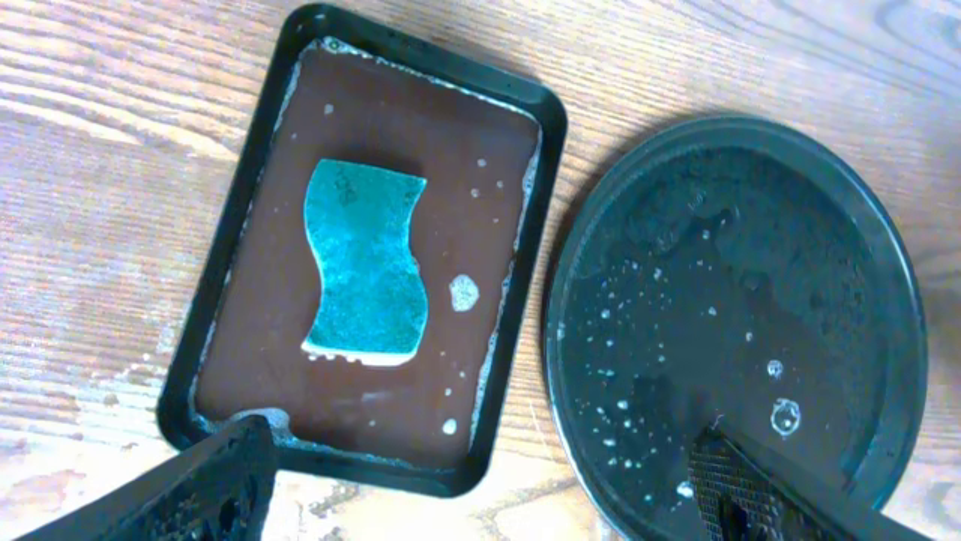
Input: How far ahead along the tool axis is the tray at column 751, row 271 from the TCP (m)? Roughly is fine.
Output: 0.29
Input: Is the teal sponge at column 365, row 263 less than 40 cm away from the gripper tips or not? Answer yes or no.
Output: yes
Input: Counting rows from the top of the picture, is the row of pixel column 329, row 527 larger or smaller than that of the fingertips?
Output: larger
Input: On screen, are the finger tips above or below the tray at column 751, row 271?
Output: below
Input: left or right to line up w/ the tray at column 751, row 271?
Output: right
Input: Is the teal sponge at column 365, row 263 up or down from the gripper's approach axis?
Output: down
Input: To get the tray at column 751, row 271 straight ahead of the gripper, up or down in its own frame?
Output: down
